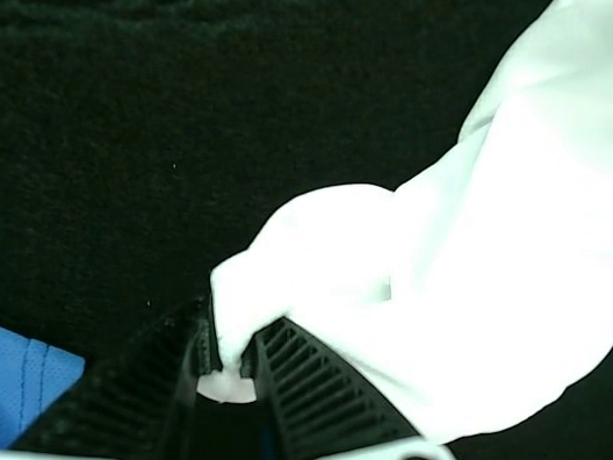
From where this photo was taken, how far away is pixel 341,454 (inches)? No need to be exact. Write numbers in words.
Three inches
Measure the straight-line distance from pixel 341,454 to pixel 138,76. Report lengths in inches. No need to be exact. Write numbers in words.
Five inches
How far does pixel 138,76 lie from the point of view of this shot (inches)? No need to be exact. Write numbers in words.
Six inches
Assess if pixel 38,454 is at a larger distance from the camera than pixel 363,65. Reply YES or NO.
NO
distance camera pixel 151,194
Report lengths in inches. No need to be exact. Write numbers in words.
Seven inches
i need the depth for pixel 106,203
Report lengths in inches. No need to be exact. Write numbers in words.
Seven inches
